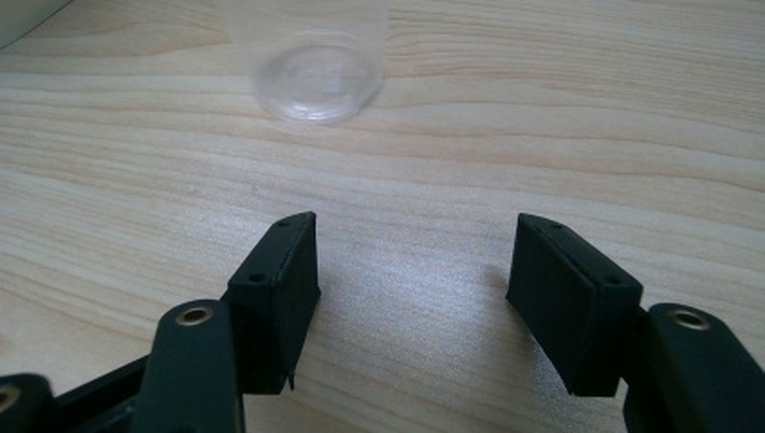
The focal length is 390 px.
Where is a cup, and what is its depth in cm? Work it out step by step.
Location: (311, 62)
Endpoints: (244, 62), (383, 62)
Size in pixels = 383 - 244 = 139 px
Physical size ~ 5.6 cm
Depth = focal length * physical size / size in pixels = 390 * 5.6 / 139 = 15.7 cm
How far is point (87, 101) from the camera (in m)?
0.15
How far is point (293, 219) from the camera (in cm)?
8.8
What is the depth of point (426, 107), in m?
0.15
